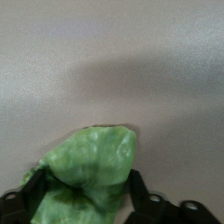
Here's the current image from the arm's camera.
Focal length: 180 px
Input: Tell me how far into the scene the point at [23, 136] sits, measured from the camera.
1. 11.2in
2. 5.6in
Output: 2. 5.6in
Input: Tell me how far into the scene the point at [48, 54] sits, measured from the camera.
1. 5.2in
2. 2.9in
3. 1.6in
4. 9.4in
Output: 1. 5.2in
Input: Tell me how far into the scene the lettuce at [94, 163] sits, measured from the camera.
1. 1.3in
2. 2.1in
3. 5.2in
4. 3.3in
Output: 3. 5.2in
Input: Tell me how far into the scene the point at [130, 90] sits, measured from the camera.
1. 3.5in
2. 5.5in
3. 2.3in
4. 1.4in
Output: 2. 5.5in
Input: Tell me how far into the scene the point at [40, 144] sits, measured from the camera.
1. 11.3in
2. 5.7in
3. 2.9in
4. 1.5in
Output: 2. 5.7in
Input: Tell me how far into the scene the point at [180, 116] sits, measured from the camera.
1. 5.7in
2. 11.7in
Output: 1. 5.7in
